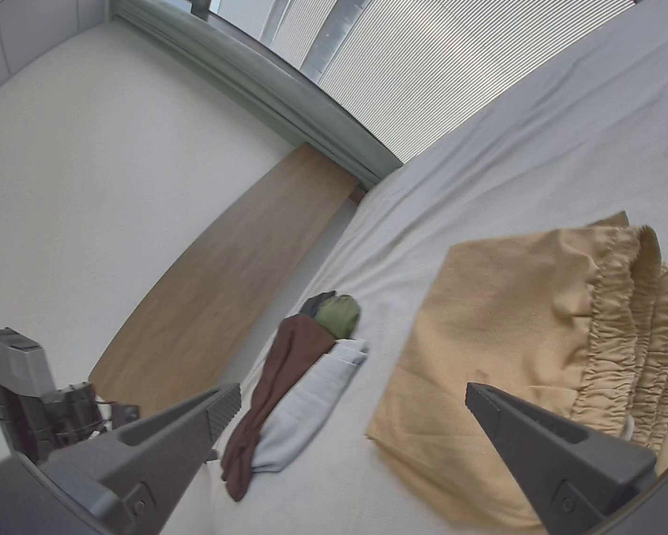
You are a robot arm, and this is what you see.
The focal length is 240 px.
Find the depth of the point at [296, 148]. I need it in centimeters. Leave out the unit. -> 125.5
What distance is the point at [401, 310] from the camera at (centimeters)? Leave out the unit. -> 36.5
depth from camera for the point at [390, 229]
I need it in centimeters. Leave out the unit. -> 64.6
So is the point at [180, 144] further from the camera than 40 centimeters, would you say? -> Yes.
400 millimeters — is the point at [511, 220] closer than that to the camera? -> Yes.
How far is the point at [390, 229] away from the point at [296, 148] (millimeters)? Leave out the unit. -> 894
